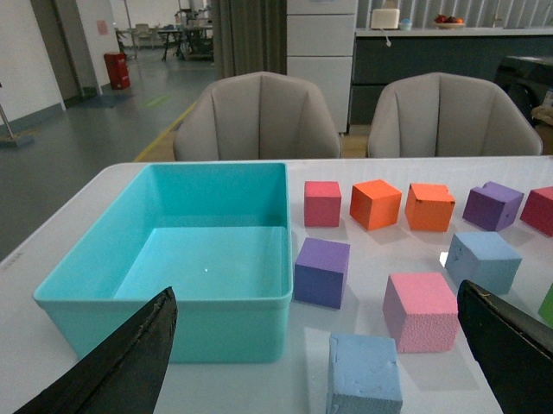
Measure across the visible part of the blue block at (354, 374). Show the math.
Physical size ≈ 5.7 cm
Opposite edges: (329, 373), (399, 377)
Apparent size = √((399 - 329)² + (377 - 373)²) = 70 px
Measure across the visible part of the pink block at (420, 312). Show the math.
Physical size ≈ 8.3 cm
Opposite edges: (420, 274), (422, 352)
Apparent size = √((422 - 420)² + (352 - 274)²) = 78 px
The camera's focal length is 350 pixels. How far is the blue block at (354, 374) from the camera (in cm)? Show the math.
Distance = focal length × physical size / apparent size = 350 × 5.7 / 70 = 28.5 cm
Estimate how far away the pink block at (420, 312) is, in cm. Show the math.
Distance = focal length × physical size / apparent size = 350 × 8.3 / 78 = 37.2 cm
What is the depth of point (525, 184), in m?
0.733
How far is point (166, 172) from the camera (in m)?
0.586
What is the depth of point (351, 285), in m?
0.472
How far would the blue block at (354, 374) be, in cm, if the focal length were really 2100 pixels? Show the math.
Distance = focal length × physical size / apparent size = 2100 × 5.7 / 70 = 171.0 cm
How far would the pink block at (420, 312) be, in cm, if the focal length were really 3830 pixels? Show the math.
Distance = focal length × physical size / apparent size = 3830 × 8.3 / 78 = 407.6 cm
